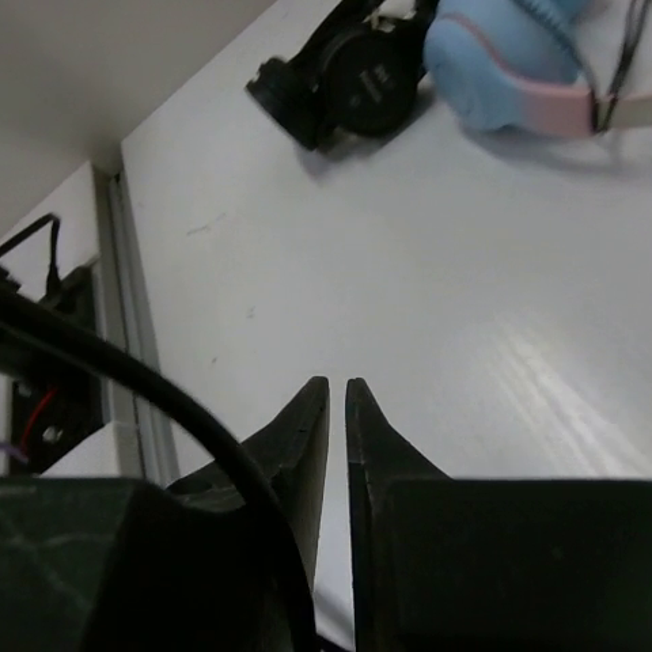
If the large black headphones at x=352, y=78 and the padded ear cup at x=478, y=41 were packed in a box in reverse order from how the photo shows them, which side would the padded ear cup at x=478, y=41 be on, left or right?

left

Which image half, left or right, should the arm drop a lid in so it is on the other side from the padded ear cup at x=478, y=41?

left

